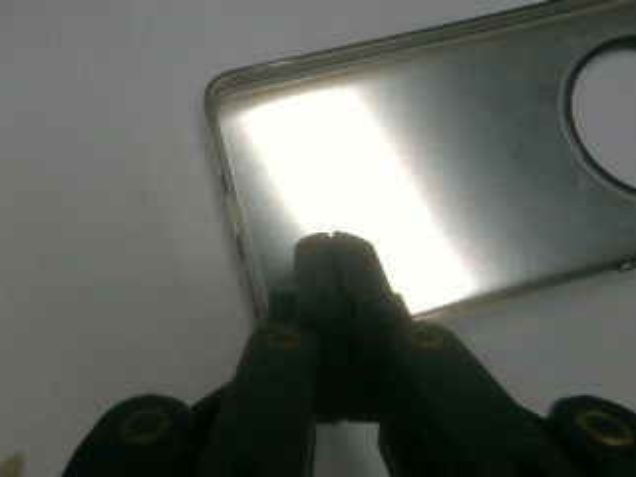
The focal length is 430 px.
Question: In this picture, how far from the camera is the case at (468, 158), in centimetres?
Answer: ~12.7 cm

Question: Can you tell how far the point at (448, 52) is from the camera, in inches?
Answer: ~5.3 in

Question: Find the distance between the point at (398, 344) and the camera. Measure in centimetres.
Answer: ~6.6 cm

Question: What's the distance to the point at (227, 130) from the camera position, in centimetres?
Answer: ~12.1 cm

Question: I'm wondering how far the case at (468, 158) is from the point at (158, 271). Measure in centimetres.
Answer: ~9.2 cm

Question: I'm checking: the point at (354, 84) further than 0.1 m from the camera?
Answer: yes

